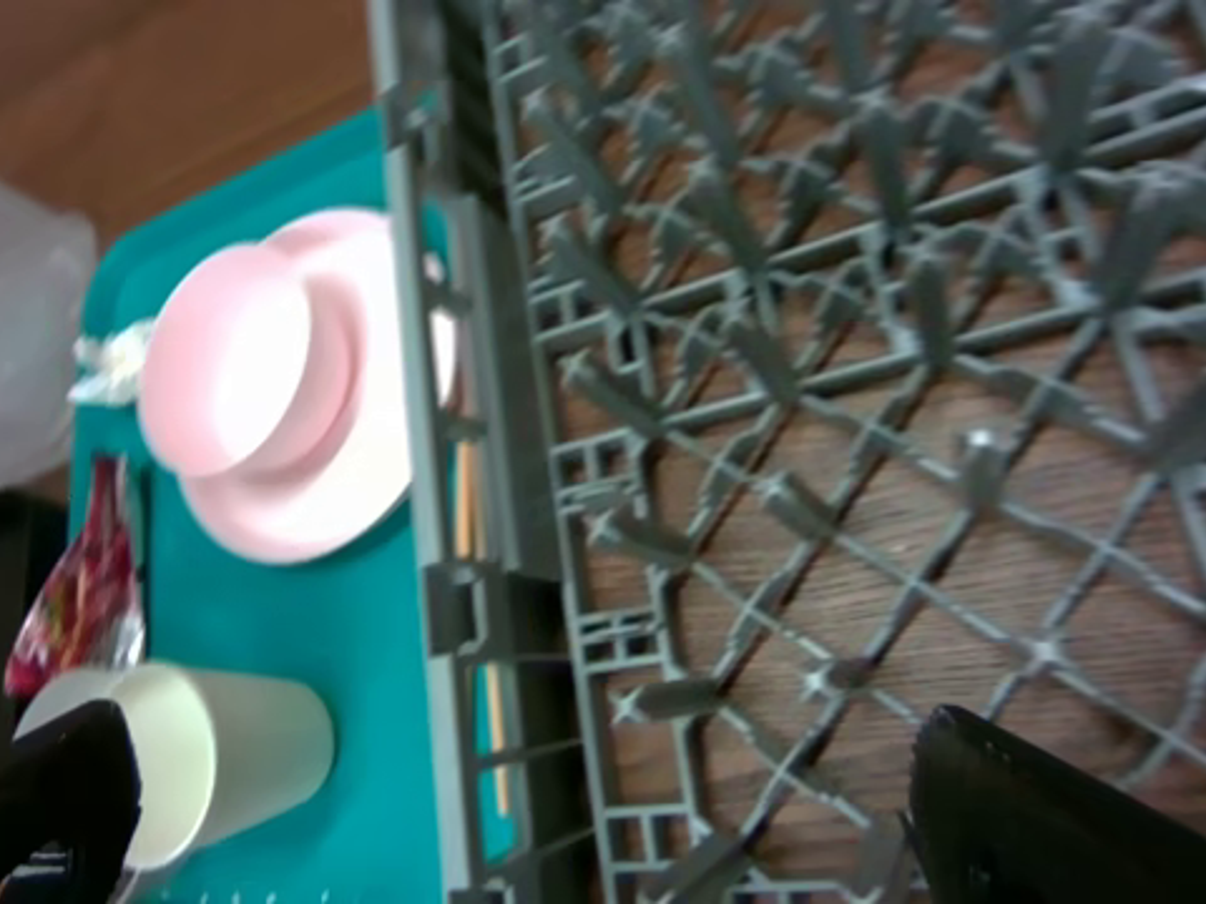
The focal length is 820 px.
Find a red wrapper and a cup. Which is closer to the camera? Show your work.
Red wrapper: pixel (64, 583), depth ≈ 44.2 cm
Cup: pixel (214, 752), depth ≈ 30.9 cm
Compare the depths: 30.9 < 44.2
Closer: cup
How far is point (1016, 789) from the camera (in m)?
0.076
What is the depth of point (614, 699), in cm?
32.0
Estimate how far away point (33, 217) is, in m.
0.543
